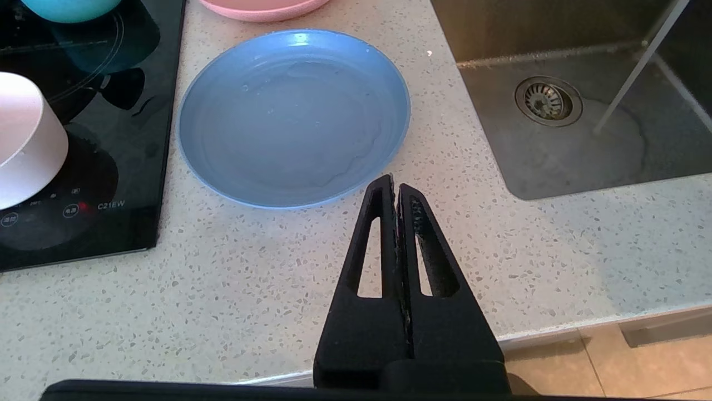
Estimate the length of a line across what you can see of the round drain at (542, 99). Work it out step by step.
Real size ≈ 11.8 cm
Opposite edges: (515, 92), (581, 110)
Size in the image = √((581 - 515)² + (110 - 92)²) = 68 px
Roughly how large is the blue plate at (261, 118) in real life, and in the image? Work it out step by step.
Real size ≈ 21.1 cm
Opposite edges: (177, 118), (409, 118)
Size in the image = 409 - 177 = 232 px
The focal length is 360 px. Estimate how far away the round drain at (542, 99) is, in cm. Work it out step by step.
Depth = focal length × real size / size in the image = 360 × 11.8 / 68 = 62.5 cm
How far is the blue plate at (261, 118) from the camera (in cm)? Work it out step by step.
Depth = focal length × real size / size in the image = 360 × 21.1 / 232 = 32.7 cm
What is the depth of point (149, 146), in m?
0.34
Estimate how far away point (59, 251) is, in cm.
29.4
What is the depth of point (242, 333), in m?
0.26
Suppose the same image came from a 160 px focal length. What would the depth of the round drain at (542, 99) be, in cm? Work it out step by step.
Depth = focal length × real size / size in the image = 160 × 11.8 / 68 = 27.8 cm
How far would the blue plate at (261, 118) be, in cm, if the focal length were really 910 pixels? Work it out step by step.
Depth = focal length × real size / size in the image = 910 × 21.1 / 232 = 82.8 cm
